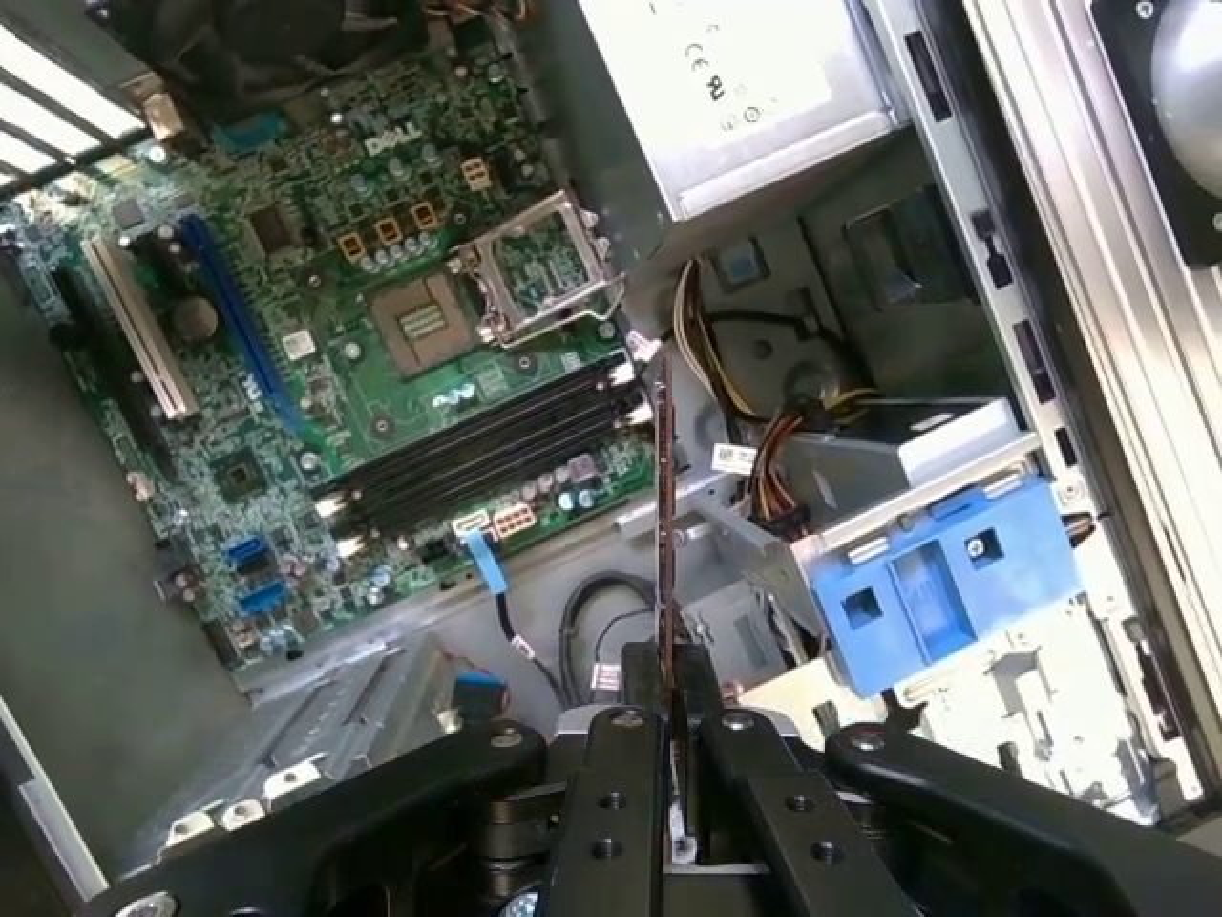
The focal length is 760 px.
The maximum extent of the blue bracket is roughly 8.2 cm.
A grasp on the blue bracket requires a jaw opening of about 4.2 cm.
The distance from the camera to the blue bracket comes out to 24.2 cm.
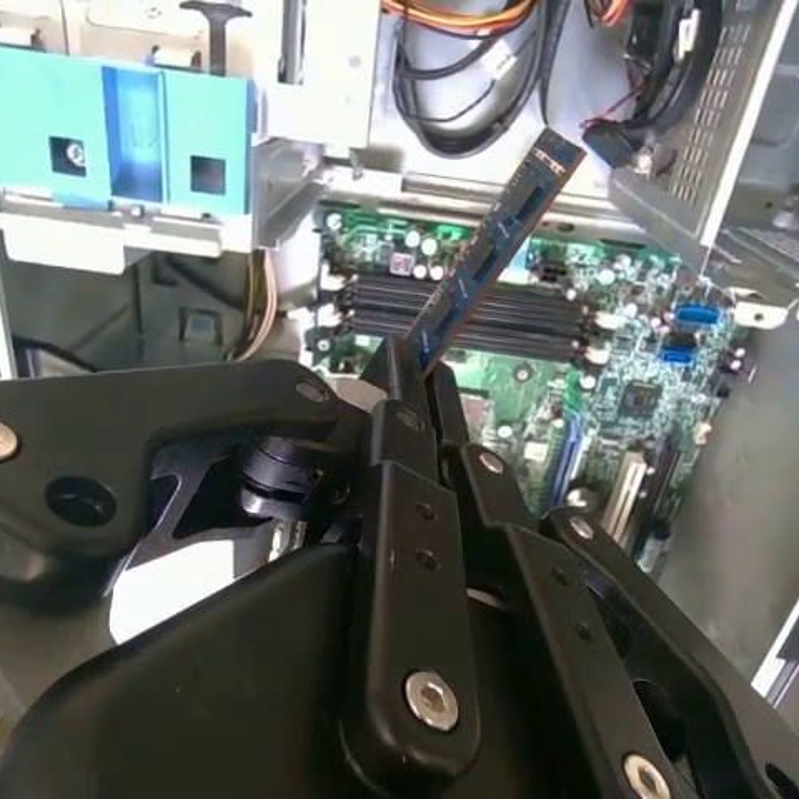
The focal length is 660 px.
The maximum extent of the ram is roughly 5.6 cm.
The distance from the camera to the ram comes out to 14.2 cm.
